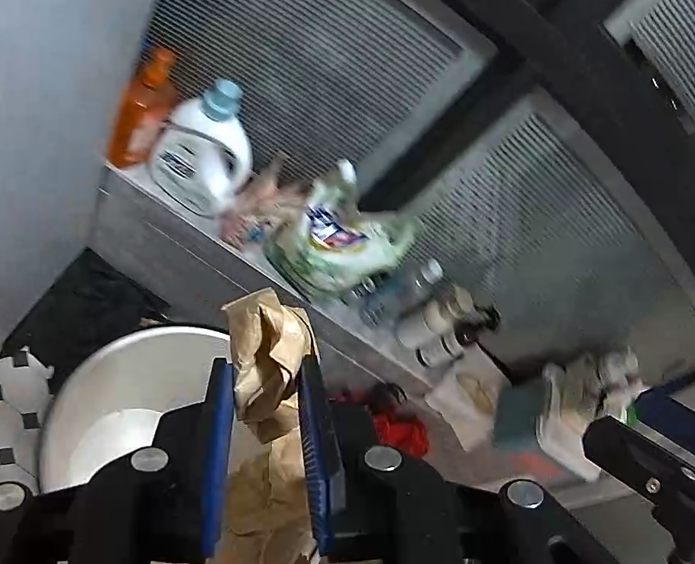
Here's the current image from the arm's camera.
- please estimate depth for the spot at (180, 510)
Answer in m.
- ~0.066 m
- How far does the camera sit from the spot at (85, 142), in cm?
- ~59.5 cm
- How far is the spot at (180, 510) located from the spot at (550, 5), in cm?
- ~66.2 cm
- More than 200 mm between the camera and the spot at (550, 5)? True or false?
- true
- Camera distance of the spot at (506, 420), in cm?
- ~97.9 cm
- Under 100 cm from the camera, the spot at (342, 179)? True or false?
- true
